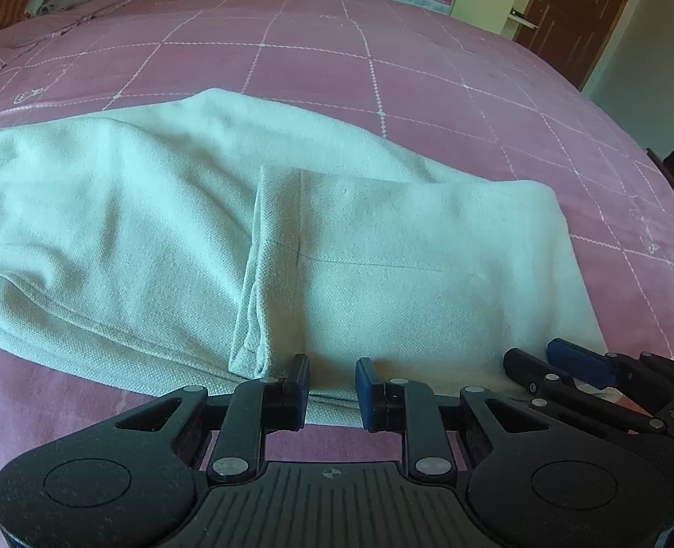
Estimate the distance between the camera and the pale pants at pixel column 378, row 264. 19.8 centimeters.
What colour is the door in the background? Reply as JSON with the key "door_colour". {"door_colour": "brown"}
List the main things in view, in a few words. Gripper, folded cloth, quilted bedspread, door, wall
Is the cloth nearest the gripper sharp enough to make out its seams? Yes, seams are visible
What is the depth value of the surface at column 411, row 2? 134.0 centimeters.
